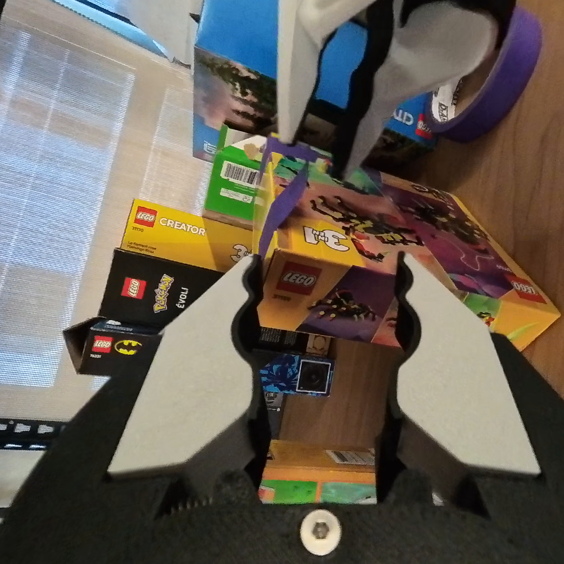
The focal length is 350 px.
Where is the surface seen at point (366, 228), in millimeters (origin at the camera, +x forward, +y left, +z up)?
(171, -44, 27)

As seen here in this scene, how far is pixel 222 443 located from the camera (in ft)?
0.226

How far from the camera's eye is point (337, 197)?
19.4 cm

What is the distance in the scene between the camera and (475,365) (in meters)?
0.076

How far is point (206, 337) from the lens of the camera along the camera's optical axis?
3.74 inches

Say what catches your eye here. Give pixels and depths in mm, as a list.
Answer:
- yellow toy box (433, 232): 195 mm
- green box (230, 187): 329 mm
- purple tape roll (501, 88): 229 mm
- loose purple tape strip (282, 206): 161 mm
- blue box (239, 52): 276 mm

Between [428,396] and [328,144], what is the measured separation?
32.9 cm

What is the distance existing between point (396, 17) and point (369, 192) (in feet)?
0.291

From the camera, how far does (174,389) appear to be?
0.081m

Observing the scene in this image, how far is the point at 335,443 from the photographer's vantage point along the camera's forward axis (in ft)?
1.252

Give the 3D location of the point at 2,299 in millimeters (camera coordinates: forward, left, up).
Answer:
(631, 436, -29)

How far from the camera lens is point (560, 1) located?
8.38 inches

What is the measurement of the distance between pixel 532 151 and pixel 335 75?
0.169 meters

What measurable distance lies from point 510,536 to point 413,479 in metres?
0.015

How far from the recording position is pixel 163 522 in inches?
2.12
